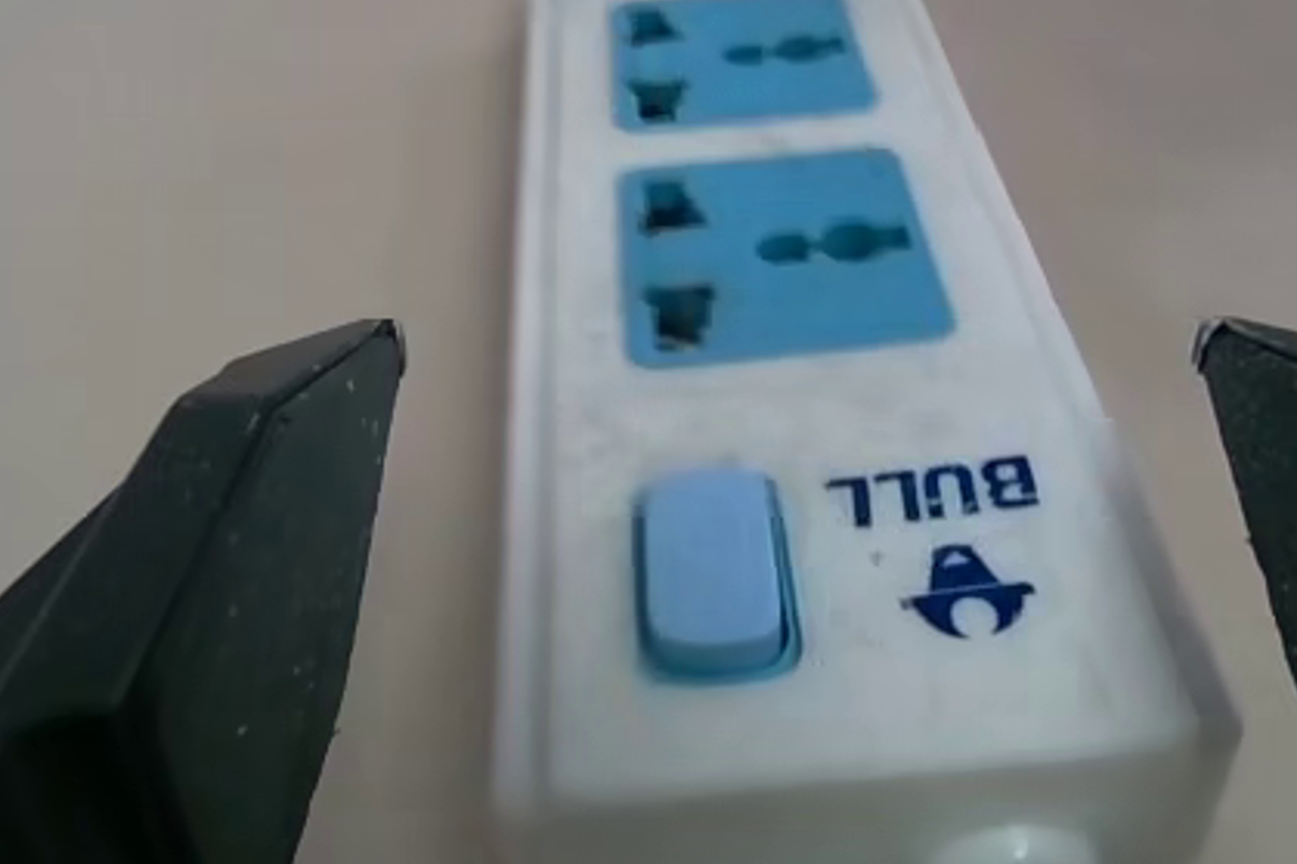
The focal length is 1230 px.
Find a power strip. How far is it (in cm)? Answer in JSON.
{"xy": [862, 679], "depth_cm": 9.6}
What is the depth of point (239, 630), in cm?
6.8
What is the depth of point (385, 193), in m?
0.20
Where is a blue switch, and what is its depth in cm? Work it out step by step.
Pixel: (719, 608)
Endpoints: (640, 584), (788, 567)
Span in the image = √((788 - 640)² + (584 - 567)²) = 149 px
True span ≈ 1.2 cm
Distance = focal length · true span / span in the image = 1230 · 1.2 / 149 = 9.9 cm
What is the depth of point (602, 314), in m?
0.13
